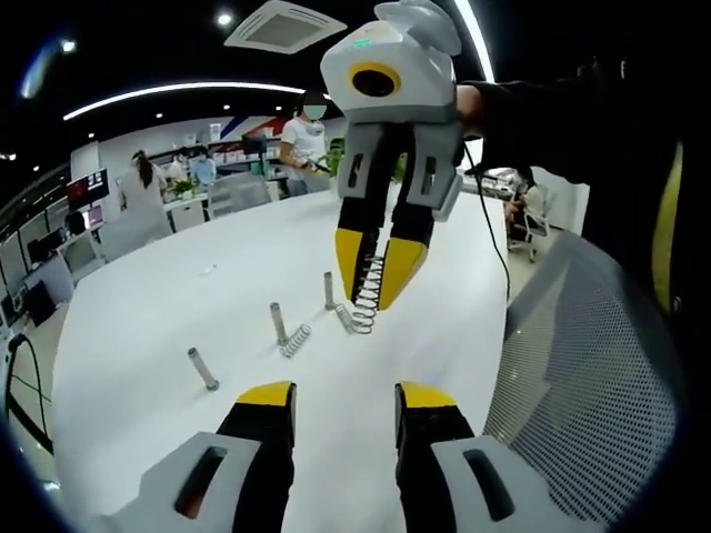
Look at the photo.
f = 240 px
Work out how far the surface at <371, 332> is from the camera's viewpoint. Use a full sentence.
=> Judging by eye, the surface at <371, 332> is 0.297m from the camera.
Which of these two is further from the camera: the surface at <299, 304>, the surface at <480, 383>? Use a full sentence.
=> Ranking the surface at <299, 304> and the surface at <480, 383> by depth, the farther comes out as the surface at <299, 304>.
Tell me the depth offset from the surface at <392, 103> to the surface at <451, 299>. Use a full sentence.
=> Along the optical axis, the surface at <451, 299> lies beyond the surface at <392, 103> by 0.250m.
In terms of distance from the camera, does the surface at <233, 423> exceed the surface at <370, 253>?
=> no
